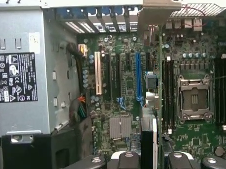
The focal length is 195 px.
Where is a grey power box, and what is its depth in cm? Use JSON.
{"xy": [21, 83], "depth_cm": 25.0}
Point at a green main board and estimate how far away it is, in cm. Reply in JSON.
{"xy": [200, 142], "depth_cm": 41.2}
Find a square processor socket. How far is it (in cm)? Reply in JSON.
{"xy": [195, 99], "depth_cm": 40.6}
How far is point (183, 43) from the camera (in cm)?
40.1
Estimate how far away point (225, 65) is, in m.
0.40
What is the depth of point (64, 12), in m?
0.28
